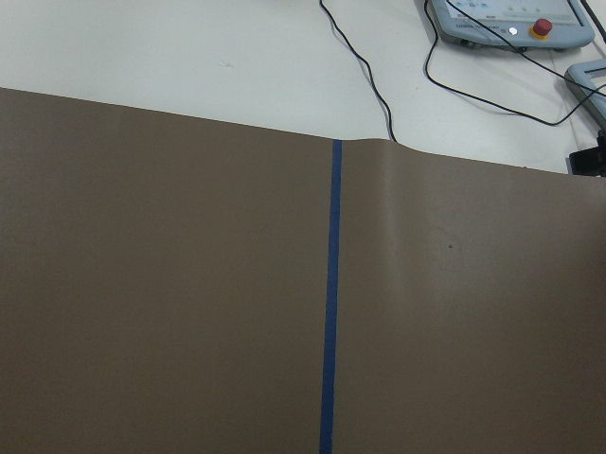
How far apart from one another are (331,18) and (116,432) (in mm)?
687

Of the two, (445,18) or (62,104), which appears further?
(445,18)

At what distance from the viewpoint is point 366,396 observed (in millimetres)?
364

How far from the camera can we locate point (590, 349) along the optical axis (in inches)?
16.30

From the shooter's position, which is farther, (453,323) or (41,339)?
(453,323)

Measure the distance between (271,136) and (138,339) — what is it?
9.56 inches

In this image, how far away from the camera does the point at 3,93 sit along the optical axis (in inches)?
17.65

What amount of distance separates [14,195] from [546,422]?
512 millimetres

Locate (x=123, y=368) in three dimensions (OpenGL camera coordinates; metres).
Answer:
(-0.141, -0.109, -0.346)

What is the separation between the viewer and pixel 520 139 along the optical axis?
0.68m

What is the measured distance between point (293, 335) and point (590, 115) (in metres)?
0.65

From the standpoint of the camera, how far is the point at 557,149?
680 millimetres

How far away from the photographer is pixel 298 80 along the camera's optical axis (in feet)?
2.19

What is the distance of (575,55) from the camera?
0.79m

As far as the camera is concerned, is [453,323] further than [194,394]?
Yes

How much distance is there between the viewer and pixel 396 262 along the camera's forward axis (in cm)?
42.6

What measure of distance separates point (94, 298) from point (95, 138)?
0.17 metres

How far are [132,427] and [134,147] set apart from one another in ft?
0.85

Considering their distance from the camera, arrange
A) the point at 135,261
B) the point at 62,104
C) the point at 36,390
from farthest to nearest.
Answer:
1. the point at 62,104
2. the point at 135,261
3. the point at 36,390

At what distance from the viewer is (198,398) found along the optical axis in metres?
0.34

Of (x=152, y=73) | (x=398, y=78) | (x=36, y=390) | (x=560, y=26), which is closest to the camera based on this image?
(x=36, y=390)

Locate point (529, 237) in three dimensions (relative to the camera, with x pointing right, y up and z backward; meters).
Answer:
(0.238, -0.009, -0.463)

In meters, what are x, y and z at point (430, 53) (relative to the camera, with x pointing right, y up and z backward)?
(0.213, 0.296, -0.740)
